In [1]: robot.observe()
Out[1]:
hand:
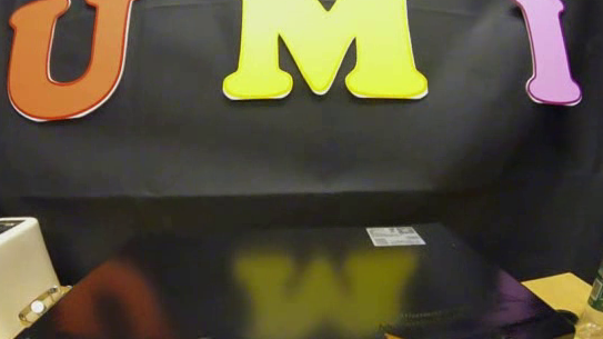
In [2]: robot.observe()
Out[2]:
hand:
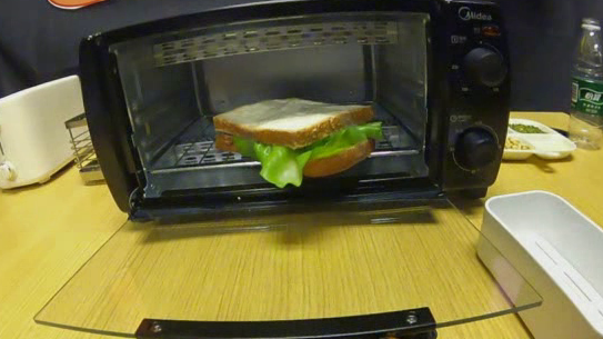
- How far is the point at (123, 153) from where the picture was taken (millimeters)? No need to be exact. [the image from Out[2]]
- approximately 265 millimetres
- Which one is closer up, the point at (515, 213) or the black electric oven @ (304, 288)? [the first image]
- the black electric oven @ (304, 288)
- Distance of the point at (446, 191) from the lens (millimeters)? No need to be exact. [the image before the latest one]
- approximately 536 millimetres
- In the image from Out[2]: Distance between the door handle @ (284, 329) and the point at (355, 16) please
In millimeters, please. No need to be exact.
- approximately 222 millimetres
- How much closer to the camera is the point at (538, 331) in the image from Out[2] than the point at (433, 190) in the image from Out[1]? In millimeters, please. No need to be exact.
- 395 millimetres
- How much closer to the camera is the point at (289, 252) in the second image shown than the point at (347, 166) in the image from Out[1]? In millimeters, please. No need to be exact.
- 276 millimetres
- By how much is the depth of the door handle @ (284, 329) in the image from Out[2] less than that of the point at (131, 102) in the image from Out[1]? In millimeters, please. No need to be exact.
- 350 millimetres
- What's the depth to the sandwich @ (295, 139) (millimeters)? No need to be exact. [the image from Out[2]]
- approximately 231 millimetres
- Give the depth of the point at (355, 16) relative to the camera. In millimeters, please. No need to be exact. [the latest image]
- approximately 224 millimetres
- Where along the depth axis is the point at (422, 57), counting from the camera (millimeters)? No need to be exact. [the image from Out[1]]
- approximately 528 millimetres
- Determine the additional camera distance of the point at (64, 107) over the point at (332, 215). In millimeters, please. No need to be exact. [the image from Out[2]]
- approximately 189 millimetres
